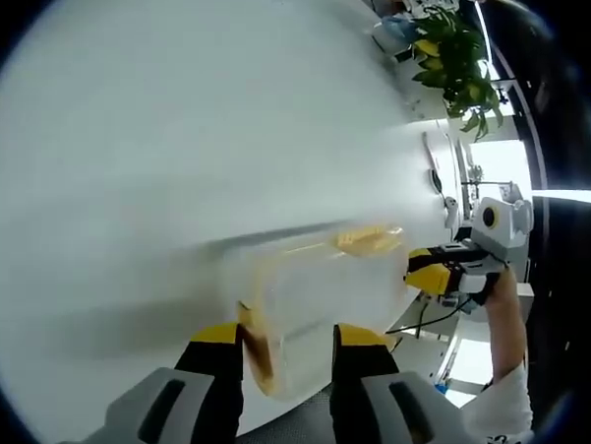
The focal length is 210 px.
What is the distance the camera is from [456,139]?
2.294 m

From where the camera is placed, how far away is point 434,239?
53.9 cm

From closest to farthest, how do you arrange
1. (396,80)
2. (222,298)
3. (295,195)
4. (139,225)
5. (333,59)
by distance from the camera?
(139,225), (222,298), (295,195), (333,59), (396,80)

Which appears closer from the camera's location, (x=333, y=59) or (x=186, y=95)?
(x=186, y=95)

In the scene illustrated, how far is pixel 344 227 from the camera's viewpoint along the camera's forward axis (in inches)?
9.67

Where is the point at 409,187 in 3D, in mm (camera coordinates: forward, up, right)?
(398, 76, 247)

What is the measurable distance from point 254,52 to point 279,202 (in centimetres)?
17.5

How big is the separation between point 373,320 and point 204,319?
0.840ft

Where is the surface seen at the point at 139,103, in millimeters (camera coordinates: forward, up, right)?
(108, 94, -121)

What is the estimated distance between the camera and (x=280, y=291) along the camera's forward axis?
0.589ft

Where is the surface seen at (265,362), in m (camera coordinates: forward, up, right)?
(0.097, -0.079, -0.017)

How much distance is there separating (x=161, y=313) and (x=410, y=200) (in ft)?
1.502

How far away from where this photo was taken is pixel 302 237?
204 mm

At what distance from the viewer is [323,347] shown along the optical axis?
215 millimetres

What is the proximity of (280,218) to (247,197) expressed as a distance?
0.123ft

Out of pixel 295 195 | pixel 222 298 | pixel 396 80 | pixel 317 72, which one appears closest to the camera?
pixel 222 298

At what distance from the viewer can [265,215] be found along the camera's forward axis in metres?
0.179

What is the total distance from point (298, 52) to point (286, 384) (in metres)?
0.415

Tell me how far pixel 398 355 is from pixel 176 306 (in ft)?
9.333

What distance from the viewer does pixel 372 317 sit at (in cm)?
28.3

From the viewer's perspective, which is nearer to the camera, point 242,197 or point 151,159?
point 151,159

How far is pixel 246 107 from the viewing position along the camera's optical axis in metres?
0.168
